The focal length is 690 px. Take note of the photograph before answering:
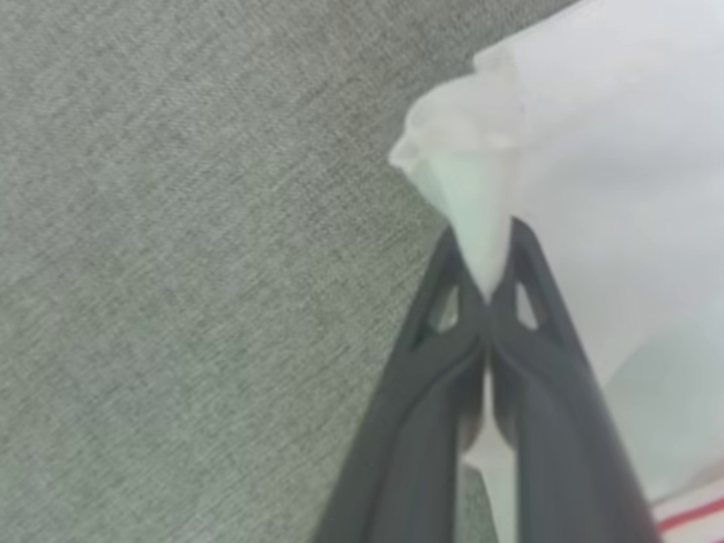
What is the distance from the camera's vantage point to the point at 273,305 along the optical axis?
0.503ft

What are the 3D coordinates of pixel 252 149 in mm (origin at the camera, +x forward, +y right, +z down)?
(150, -22, -26)

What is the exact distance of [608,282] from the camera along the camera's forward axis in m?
0.13

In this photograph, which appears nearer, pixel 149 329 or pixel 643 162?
pixel 643 162

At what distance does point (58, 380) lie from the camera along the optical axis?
167mm

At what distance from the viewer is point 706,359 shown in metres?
0.13

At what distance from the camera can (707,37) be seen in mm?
124

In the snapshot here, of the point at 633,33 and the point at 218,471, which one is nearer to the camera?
the point at 633,33

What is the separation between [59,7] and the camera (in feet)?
0.52

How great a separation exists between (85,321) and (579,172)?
11.0 cm

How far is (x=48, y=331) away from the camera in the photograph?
166 mm

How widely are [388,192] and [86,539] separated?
0.331 ft

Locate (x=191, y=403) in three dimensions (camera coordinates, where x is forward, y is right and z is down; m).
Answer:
(0.160, -0.035, 0.027)

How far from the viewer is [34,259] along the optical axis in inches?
6.51

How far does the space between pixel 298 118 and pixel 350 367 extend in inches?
2.09

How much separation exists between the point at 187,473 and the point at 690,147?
126 millimetres

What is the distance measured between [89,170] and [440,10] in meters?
0.08

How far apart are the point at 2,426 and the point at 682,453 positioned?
5.71 inches

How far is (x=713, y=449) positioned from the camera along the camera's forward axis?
0.424 feet

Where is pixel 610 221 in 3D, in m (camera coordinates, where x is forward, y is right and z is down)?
(0.129, 0.048, -0.010)
